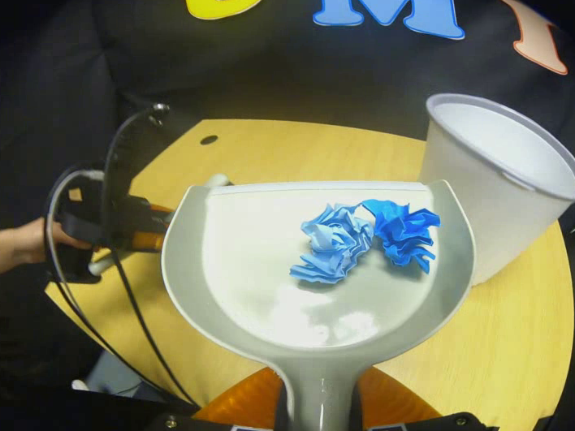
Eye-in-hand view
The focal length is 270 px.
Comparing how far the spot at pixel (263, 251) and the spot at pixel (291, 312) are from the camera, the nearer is the spot at pixel (291, 312).
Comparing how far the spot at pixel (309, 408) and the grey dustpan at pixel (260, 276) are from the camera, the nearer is the spot at pixel (309, 408).
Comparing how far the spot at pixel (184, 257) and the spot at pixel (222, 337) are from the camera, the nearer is the spot at pixel (222, 337).
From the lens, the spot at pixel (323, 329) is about 13.5 cm away.
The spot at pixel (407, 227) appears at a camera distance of 14.7 cm.
